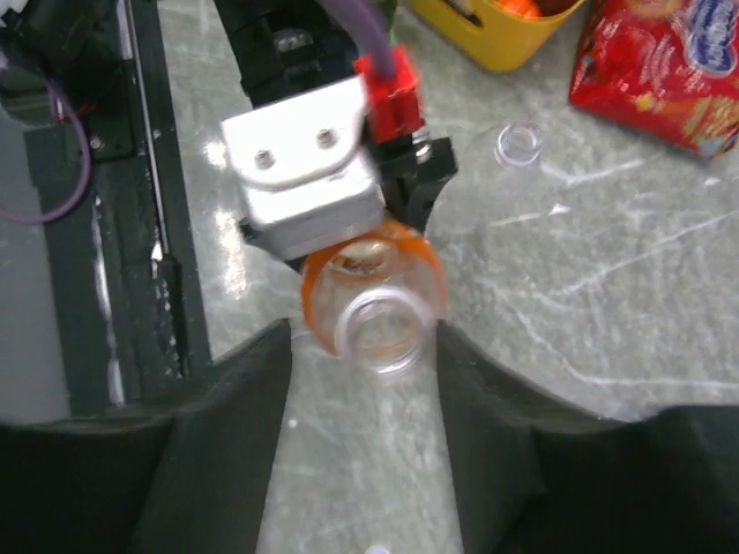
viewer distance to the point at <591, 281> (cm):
52.2
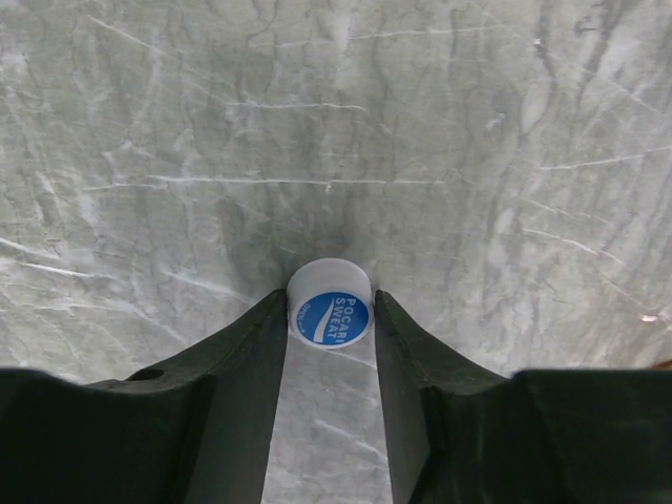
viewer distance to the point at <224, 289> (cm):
14.6
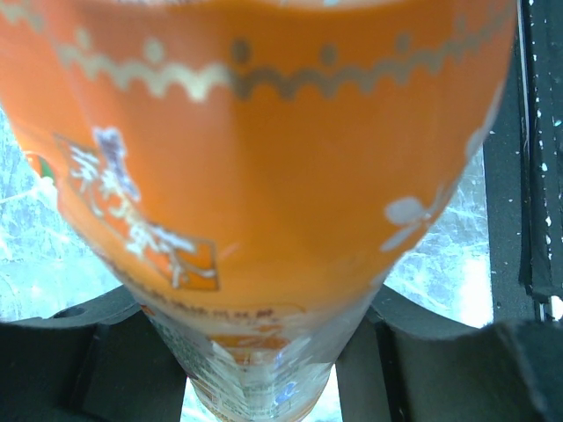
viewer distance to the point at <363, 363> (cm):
8.1
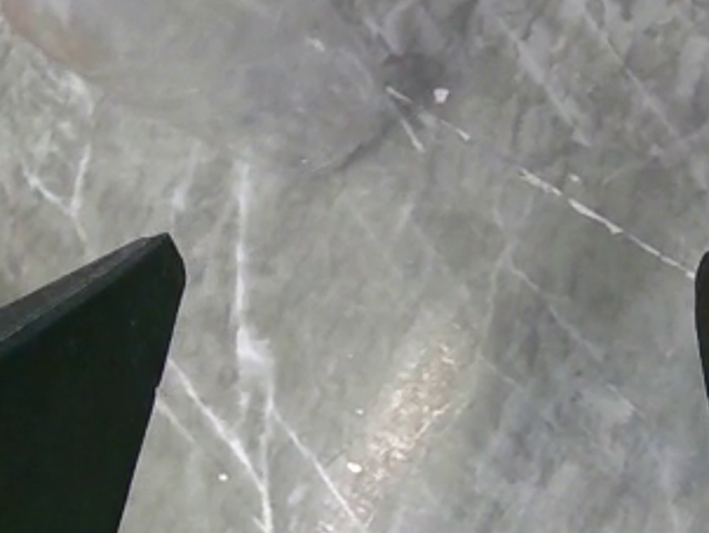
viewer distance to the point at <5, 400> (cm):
10.1
